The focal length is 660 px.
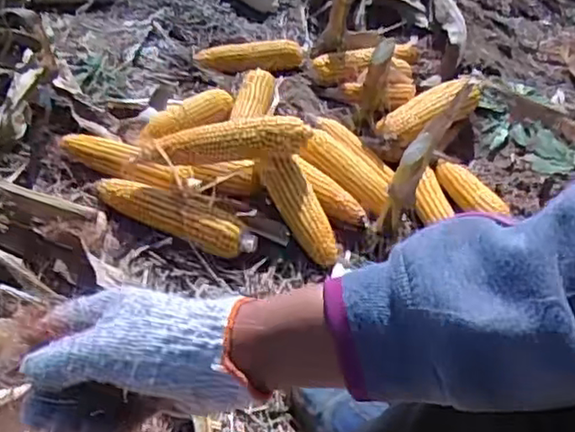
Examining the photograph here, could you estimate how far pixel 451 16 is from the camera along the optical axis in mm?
1342

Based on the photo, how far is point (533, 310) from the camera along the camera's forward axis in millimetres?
294

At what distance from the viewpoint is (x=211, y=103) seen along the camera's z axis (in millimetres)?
1109

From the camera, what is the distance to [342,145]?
1063 mm

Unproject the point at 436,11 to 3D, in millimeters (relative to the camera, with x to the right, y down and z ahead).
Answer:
(310, -425, 1361)

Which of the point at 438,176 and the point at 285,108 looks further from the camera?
the point at 285,108

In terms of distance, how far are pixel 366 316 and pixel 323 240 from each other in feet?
2.009

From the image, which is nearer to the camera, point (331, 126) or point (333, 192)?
point (333, 192)

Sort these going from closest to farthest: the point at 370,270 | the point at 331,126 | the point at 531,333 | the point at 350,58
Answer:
1. the point at 531,333
2. the point at 370,270
3. the point at 331,126
4. the point at 350,58

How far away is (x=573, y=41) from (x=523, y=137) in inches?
24.56

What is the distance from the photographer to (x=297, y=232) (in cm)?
94.4

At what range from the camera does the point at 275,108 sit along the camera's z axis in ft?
3.917

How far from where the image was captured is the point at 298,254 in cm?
92.4

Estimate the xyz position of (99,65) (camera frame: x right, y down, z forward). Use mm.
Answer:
(-351, -282, 1236)

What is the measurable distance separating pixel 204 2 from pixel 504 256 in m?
1.288

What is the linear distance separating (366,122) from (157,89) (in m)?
0.392

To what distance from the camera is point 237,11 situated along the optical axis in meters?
1.458

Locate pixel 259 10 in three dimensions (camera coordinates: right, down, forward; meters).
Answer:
(-0.063, -0.459, 1.468)

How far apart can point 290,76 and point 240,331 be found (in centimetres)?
99.1

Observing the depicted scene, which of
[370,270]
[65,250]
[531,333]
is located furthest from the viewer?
[65,250]

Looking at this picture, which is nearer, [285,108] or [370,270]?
[370,270]

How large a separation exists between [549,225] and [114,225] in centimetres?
72.5

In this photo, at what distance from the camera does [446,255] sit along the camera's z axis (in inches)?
12.81
